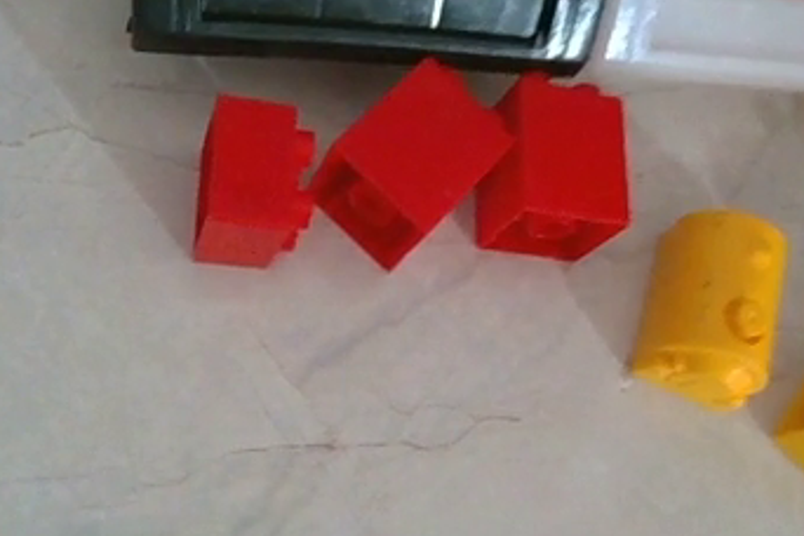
### If y coordinates were measured upward from the bottom edge of the photo, which of the yellow cylinder @ (706,337) or the small red plastic brick @ (403,168) would have the smaller y?
the yellow cylinder

### To make space for a caption beside the yellow cylinder @ (706,337), away from the small red plastic brick @ (403,168), should the image be padded on the right or left edge?
right

### In the camera's image, would moving the yellow cylinder @ (706,337) straight to the right head it toward the small red plastic brick @ (403,168)?
no

